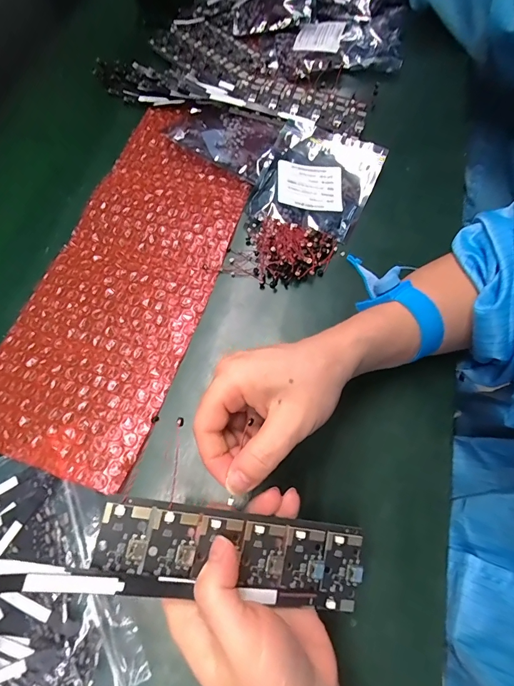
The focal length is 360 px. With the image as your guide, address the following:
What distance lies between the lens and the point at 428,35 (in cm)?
44.5

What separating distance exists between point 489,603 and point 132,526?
0.23 m

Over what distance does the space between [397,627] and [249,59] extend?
1.766ft

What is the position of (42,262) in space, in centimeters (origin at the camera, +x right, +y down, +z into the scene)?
(-18.8, -7.0, 31.8)

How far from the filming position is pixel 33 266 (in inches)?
12.53

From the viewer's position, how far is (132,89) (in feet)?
1.32

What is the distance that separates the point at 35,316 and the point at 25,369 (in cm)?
4.6

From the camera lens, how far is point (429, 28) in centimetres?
43.1

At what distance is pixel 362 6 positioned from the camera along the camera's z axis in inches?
16.70

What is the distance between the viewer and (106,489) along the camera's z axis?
234mm

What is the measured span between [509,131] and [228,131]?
16.11 inches

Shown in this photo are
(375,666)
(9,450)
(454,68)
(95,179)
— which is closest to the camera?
(375,666)

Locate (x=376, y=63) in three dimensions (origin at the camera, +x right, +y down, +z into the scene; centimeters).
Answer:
(13.1, -30.6, 39.8)

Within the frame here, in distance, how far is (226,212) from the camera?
1.083 feet

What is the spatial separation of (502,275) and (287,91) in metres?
0.30

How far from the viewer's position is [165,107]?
389 mm

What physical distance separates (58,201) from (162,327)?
6.87 inches

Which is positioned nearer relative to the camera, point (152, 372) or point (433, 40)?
point (152, 372)

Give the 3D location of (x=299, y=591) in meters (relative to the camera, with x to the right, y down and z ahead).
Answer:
(0.021, 0.124, 0.181)

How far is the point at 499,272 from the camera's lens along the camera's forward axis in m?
0.21

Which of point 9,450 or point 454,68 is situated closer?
point 9,450

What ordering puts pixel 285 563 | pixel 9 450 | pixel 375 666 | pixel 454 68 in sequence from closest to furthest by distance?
pixel 285 563 → pixel 375 666 → pixel 9 450 → pixel 454 68
